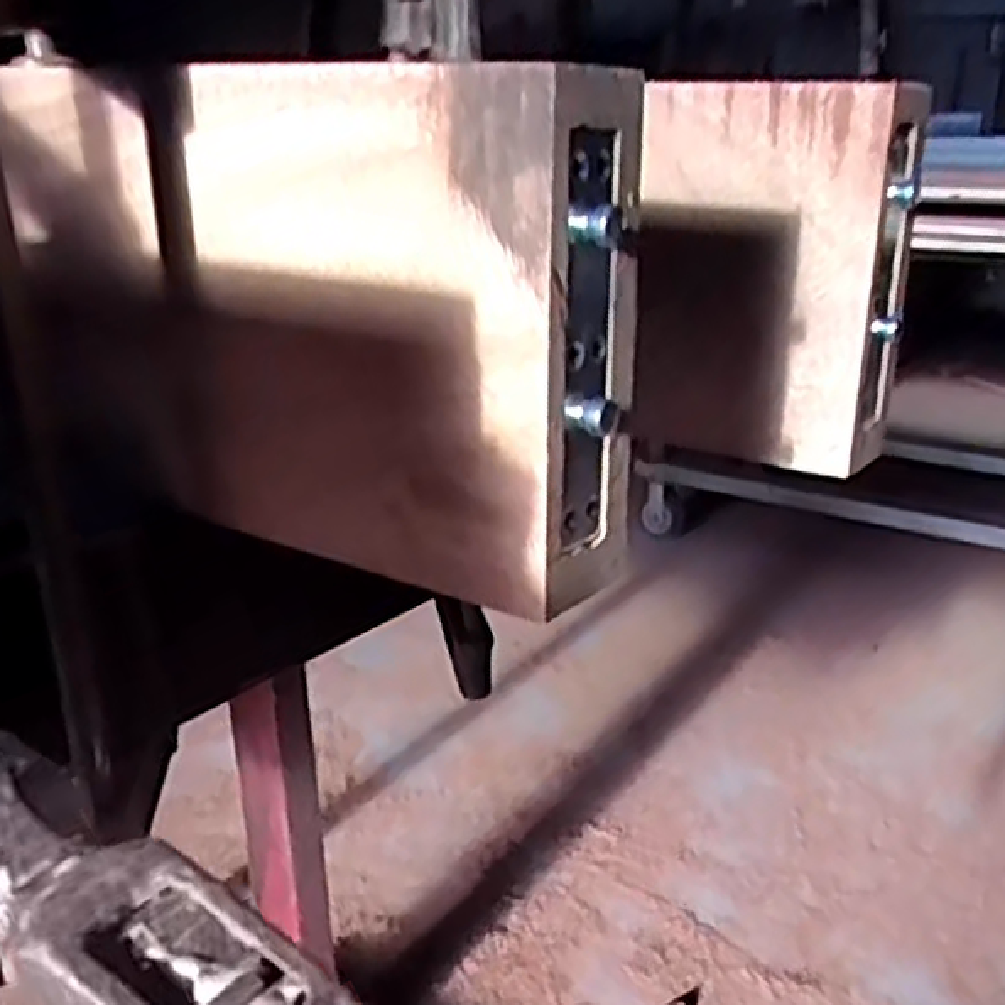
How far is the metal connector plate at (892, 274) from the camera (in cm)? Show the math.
Edge pixels: (908, 123), (875, 425)
Physical size ~ 13.1 cm
Apparent size = sqrt((908 - 875)**2 + (425 - 123)**2) = 304 px
Focal length ~ 1100 px
Distance from the camera = focal length * physical size / apparent size = 1100 * 13.1 / 304 = 47.4 cm
